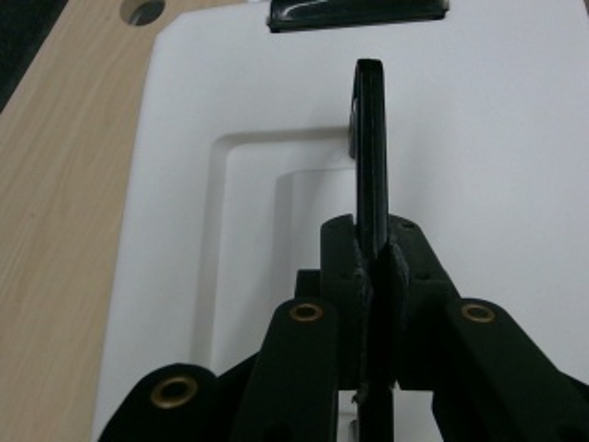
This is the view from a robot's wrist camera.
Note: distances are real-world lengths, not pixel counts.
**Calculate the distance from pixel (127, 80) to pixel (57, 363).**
270mm.

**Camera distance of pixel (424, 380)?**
76mm.

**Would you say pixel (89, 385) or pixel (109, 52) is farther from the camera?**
Pixel (109, 52).

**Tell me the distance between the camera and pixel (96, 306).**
359mm.

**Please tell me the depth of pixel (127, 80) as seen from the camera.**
415mm.

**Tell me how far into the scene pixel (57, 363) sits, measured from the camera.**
352mm.

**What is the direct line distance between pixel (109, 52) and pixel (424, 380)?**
462mm.

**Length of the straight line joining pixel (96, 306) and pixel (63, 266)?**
51mm.

